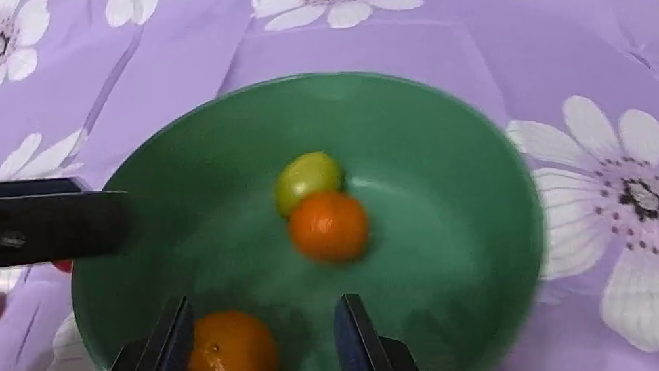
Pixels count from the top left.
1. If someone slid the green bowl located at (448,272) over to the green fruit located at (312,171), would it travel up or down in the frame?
up
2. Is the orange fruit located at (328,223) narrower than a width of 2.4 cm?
no
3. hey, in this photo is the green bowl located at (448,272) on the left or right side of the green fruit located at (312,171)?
right
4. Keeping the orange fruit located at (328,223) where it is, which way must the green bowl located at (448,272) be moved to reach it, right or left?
left
